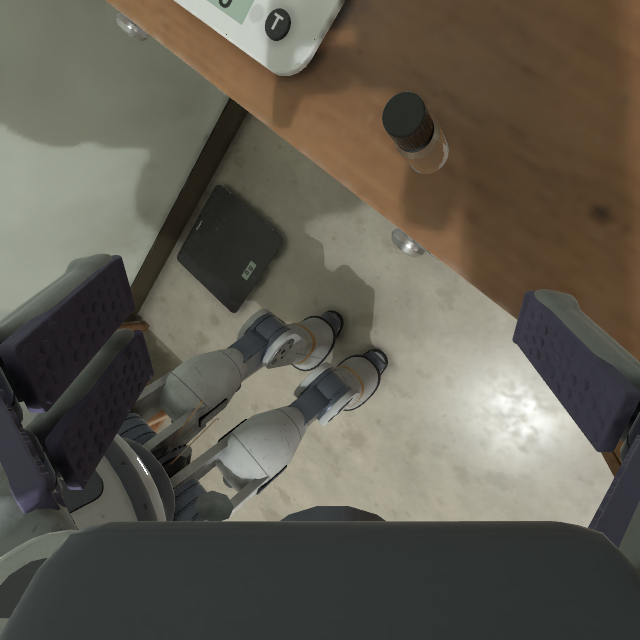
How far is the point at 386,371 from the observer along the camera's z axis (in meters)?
1.173

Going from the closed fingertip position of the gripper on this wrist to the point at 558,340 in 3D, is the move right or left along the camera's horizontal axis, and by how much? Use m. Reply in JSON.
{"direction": "right", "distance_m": 0.061}

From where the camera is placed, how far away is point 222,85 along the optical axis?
304 mm

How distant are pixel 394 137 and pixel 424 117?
15 mm

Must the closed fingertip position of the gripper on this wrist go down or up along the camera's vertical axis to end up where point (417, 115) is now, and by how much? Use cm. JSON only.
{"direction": "up", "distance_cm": 9.0}

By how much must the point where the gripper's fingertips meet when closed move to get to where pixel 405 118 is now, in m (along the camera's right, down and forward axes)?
(0.036, -0.090, 0.054)

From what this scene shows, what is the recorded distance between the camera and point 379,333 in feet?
3.836

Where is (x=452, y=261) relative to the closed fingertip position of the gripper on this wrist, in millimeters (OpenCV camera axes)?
(79, -35, 120)

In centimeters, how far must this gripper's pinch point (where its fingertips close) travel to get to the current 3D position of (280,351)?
70.9

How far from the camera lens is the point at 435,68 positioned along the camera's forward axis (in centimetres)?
24.5

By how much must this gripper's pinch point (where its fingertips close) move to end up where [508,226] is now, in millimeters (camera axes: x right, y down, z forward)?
(106, -53, 106)

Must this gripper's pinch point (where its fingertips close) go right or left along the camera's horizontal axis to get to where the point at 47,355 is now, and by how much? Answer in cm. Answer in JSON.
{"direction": "left", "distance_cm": 6.2}

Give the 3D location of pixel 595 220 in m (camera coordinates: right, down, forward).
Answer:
(0.147, -0.053, 0.222)

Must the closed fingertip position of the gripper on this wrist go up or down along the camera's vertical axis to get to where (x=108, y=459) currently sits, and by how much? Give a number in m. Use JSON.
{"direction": "down", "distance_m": 0.142}

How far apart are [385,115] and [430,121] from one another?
2.3 centimetres

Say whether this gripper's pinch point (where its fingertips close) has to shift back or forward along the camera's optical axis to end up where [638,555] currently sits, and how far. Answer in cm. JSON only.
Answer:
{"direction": "back", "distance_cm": 7.5}

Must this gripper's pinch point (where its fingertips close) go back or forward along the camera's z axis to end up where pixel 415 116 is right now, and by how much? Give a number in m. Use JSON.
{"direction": "forward", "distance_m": 0.052}

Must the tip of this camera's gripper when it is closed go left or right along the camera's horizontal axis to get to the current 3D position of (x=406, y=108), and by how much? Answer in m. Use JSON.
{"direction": "right", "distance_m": 0.036}

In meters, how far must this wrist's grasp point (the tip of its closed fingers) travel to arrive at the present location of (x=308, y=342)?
0.842

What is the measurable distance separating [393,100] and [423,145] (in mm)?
30
